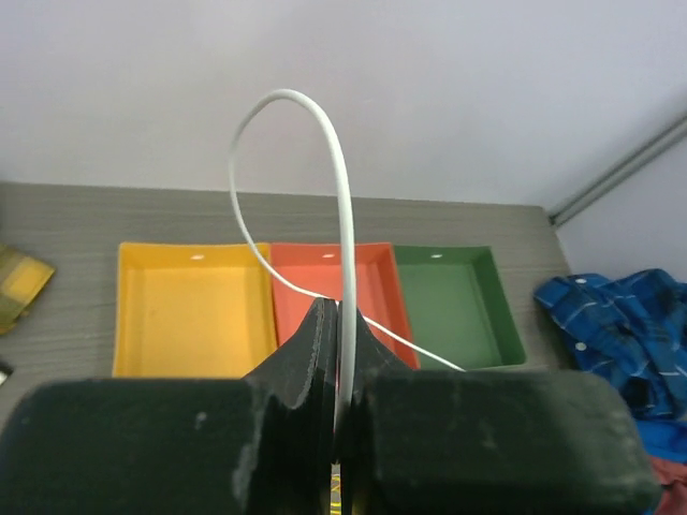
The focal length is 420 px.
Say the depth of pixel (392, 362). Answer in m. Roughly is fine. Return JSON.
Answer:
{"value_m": 0.09}
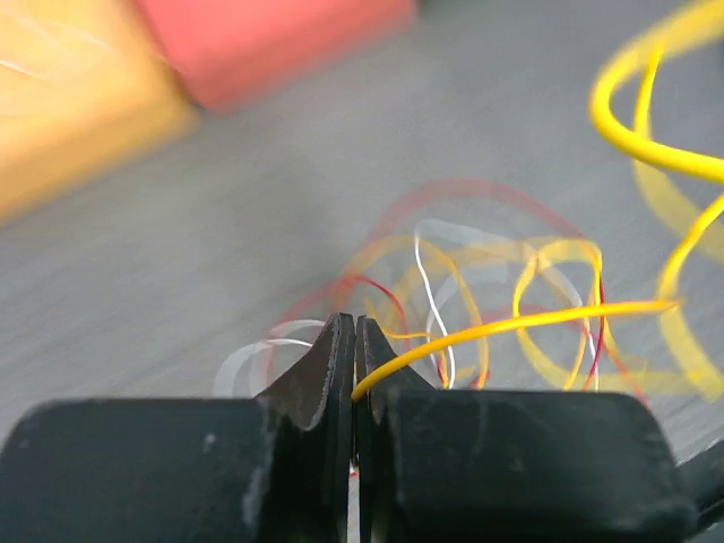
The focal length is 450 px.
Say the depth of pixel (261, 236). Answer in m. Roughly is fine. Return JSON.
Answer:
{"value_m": 0.32}
